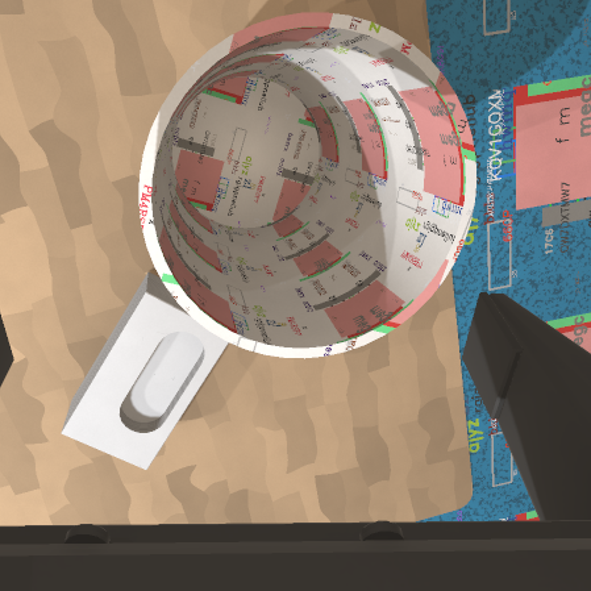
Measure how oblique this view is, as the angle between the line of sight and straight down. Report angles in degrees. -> 23
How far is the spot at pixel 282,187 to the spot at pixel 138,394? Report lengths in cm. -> 14.3
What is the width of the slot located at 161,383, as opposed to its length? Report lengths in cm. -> 2.6
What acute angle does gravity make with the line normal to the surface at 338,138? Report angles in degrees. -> 87
